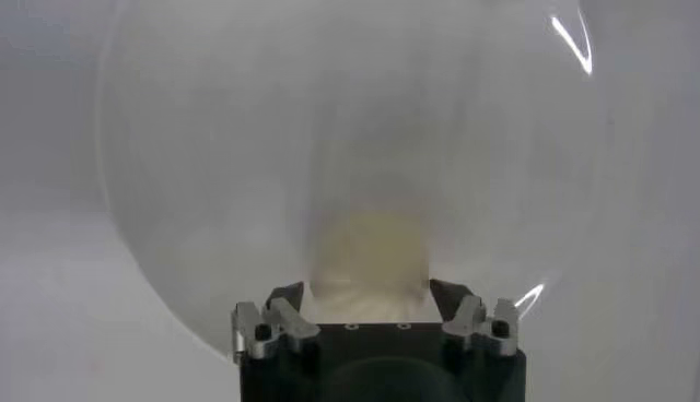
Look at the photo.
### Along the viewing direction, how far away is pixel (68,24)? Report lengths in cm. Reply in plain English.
From the lens, pixel (68,24) is about 19.2 cm away.

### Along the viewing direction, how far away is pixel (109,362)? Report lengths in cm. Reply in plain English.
From the lens, pixel (109,362) is about 22.0 cm away.

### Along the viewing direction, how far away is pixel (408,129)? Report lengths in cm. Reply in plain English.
From the lens, pixel (408,129) is about 23.7 cm away.

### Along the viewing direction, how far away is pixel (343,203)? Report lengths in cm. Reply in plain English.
From the lens, pixel (343,203) is about 23.4 cm away.

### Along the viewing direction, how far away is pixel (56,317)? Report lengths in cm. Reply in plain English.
From the lens, pixel (56,317) is about 21.0 cm away.

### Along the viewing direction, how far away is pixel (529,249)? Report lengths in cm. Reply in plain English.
From the lens, pixel (529,249) is about 26.7 cm away.

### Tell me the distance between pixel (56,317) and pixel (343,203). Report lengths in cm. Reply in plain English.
The 3D distance between pixel (56,317) and pixel (343,203) comes to 18.4 cm.

